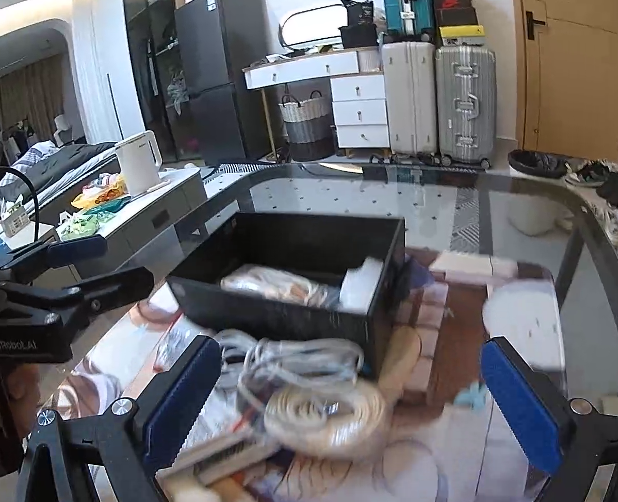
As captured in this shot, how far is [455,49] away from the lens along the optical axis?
1.329 metres

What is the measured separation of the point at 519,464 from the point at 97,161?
7.103ft

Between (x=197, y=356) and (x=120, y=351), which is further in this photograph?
(x=120, y=351)

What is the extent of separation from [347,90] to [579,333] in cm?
189.7

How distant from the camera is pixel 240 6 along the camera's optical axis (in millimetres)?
1825

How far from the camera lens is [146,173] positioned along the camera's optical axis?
1086 mm

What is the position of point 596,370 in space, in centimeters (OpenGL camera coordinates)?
(22.4, -9.8, -15.9)

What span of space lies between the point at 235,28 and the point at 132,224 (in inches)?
70.87

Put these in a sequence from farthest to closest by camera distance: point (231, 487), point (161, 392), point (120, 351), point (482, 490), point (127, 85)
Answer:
point (127, 85), point (120, 351), point (231, 487), point (482, 490), point (161, 392)

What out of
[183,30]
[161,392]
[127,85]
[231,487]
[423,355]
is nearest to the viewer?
[161,392]

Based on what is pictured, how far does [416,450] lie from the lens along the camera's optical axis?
0.537 ft

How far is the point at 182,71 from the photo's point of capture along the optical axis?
223.2cm

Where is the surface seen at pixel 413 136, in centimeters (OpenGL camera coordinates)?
(61.3, 69.3, -173.7)

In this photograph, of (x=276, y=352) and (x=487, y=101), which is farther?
(x=487, y=101)

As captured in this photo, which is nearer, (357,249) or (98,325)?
(357,249)

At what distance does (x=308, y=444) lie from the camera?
6.33 inches

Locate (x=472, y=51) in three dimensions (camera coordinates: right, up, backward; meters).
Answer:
(0.828, 1.078, -1.276)

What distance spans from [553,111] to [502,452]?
2.369 metres

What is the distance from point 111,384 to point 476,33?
6.666 feet

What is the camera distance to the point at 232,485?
0.162 meters

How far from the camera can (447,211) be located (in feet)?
1.409

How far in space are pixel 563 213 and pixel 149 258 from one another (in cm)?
64.3

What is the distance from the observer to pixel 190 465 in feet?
0.528
